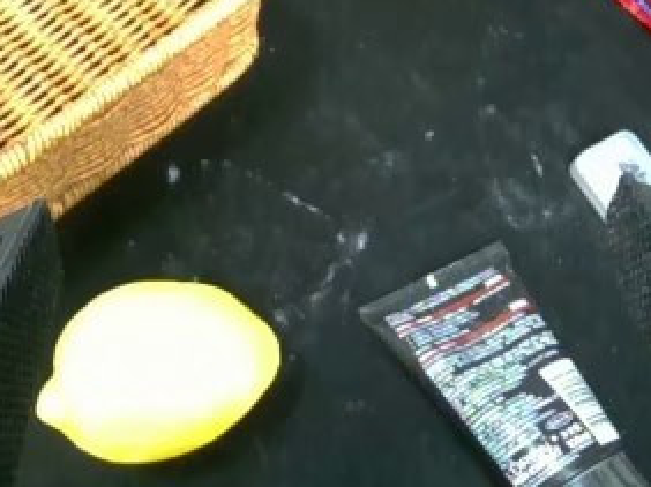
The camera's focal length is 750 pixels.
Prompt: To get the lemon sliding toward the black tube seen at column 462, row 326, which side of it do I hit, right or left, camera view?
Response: left

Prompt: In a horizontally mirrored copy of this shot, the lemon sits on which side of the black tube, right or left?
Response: right

